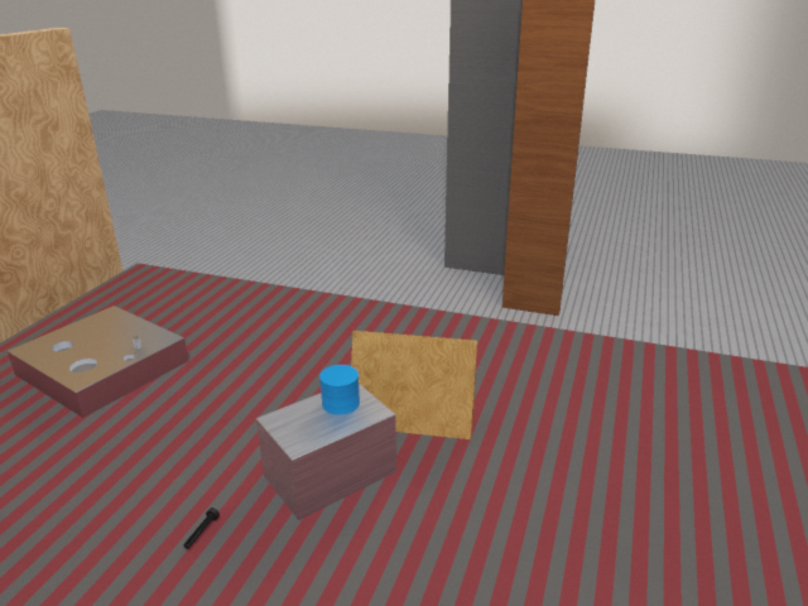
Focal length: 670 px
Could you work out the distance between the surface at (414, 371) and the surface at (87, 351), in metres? 0.331
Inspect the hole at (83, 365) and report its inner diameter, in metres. 0.025
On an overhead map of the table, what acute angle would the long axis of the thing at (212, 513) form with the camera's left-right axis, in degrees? 70
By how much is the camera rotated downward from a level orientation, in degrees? 27
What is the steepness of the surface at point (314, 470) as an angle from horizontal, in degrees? 90
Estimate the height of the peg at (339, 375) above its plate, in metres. 0.027
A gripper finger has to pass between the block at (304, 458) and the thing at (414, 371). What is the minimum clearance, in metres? 0.009
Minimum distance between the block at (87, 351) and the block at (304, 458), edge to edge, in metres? 0.191
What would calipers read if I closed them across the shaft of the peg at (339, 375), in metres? 0.030
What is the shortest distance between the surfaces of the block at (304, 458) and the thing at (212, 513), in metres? 0.046
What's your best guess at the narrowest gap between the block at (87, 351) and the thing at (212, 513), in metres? 0.191
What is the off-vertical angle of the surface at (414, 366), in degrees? 21
